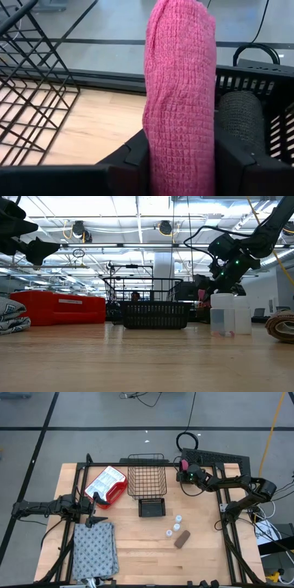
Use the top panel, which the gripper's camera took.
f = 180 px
fingertip-to-dark grey roll at <240, 125> distance:
2.4 inches.
sideways offset of the long black bin at <290, 109> from fingertips:
Right by 3.8 inches.
fingertip-to-pink knit roll at <179, 70> distance:
1.8 inches.
